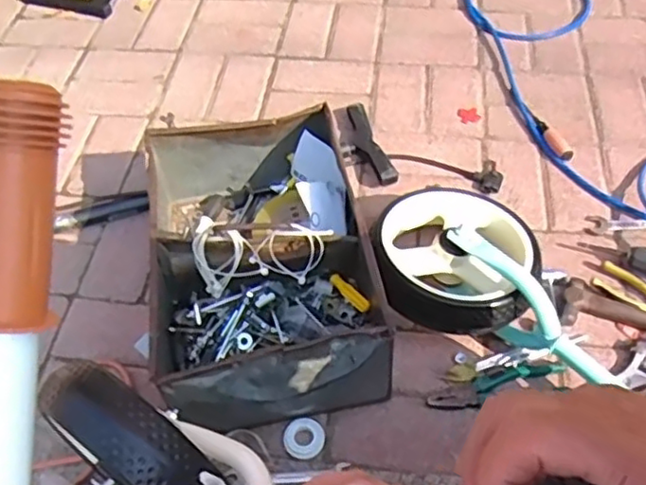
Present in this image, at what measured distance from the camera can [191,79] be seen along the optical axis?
1.24 m

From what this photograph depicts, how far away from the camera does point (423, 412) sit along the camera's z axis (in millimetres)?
839

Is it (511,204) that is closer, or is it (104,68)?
(511,204)

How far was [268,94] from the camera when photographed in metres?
1.23

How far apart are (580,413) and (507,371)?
2.005 feet

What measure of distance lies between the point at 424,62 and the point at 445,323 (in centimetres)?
62.6

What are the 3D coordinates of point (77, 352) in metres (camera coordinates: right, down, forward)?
(-0.336, 0.151, 0.894)

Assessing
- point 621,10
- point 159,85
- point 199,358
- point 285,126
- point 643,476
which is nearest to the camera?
point 643,476

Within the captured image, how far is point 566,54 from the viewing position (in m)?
1.27

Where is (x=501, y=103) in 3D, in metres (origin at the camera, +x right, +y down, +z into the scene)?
(0.327, -0.254, 1.198)

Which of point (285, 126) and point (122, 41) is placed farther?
point (122, 41)

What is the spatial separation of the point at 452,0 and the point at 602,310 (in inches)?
30.51

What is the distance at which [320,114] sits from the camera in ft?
3.12

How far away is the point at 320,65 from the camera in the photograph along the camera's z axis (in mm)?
1274

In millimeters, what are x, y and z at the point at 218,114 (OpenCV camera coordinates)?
(-189, -232, 1183)

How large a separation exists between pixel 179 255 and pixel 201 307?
0.08m

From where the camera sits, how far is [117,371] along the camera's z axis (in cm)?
87.4

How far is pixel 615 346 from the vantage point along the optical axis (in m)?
0.90

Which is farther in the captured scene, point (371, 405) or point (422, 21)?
point (422, 21)

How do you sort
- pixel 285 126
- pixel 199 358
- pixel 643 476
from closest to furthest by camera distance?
pixel 643 476 < pixel 199 358 < pixel 285 126

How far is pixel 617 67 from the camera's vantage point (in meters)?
1.25

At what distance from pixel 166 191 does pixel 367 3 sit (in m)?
0.65

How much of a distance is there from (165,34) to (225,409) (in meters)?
0.86
